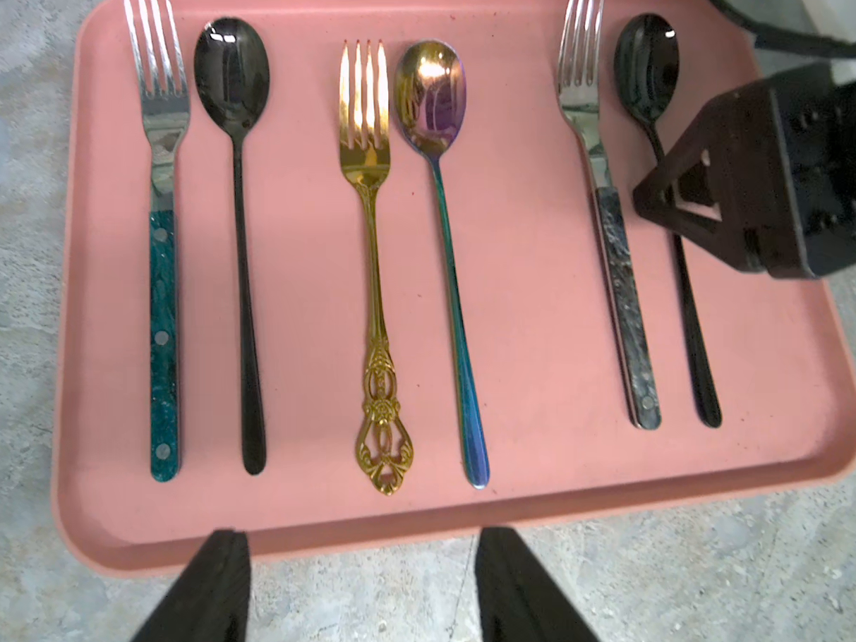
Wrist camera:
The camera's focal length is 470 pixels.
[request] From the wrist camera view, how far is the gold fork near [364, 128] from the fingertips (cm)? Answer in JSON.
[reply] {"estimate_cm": 20.0}
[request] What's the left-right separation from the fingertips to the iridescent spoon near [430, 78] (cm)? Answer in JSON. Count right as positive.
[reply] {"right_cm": 3.3}
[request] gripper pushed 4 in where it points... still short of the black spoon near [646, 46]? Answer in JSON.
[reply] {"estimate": true}
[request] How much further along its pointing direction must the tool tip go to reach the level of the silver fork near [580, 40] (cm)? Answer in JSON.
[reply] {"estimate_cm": 25.2}
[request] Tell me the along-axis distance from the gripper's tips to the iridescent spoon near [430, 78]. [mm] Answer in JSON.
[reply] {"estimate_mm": 196}
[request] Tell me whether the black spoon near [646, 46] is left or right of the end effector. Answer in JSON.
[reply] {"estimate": "right"}
